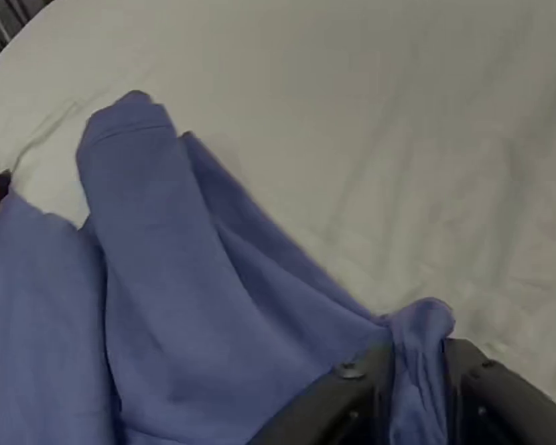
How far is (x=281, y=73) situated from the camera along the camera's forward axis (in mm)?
216

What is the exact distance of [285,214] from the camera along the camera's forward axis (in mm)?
204

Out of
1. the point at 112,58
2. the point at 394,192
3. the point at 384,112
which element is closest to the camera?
the point at 394,192

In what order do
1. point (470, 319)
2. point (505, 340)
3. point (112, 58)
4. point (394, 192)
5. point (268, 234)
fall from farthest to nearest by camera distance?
point (112, 58), point (268, 234), point (394, 192), point (470, 319), point (505, 340)

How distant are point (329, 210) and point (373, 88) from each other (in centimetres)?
6.8

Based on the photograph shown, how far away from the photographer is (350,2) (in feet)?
0.77

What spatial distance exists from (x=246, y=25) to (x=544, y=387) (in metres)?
0.29

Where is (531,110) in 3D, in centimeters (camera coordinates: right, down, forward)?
(10.6, -4.8, 13.1)

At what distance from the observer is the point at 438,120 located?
0.15 m

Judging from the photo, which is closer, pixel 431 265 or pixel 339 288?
pixel 431 265

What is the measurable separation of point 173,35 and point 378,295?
29.3 centimetres

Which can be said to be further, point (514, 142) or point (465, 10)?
point (465, 10)

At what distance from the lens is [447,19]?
0.18 metres

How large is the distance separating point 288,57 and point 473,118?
12.6 centimetres

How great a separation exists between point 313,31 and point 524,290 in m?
0.20

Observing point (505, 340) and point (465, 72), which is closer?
point (505, 340)

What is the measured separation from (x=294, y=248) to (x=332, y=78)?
0.09 m

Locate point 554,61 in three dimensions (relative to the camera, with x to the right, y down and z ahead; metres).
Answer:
(0.129, -0.079, 0.137)

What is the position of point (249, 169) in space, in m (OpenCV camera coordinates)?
(-0.015, -0.027, 0.199)

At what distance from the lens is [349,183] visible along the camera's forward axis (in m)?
0.15

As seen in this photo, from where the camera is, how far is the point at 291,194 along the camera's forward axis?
18.1 centimetres

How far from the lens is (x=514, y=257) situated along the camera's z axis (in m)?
0.11

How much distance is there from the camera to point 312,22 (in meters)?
0.24
